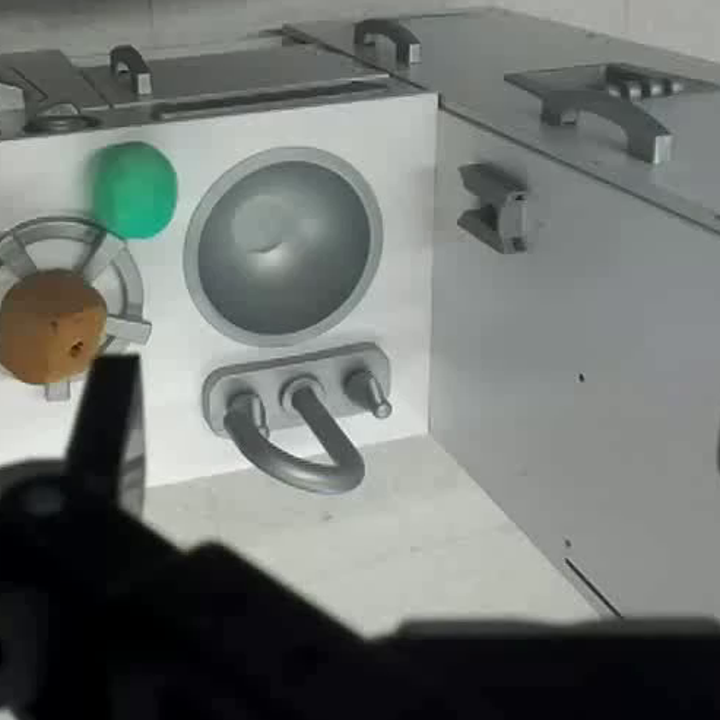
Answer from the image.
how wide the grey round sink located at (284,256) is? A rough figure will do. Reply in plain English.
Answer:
Roughly 16 cm.
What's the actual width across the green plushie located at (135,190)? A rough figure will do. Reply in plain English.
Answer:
The green plushie located at (135,190): about 6 cm.
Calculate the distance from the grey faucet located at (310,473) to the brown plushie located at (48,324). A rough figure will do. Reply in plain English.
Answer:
Close to 22 cm.
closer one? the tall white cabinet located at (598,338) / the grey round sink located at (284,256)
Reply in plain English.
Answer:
The tall white cabinet is the nearer one.
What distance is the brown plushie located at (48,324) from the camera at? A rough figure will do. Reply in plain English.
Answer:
Roughly 75 cm from the viewpoint.
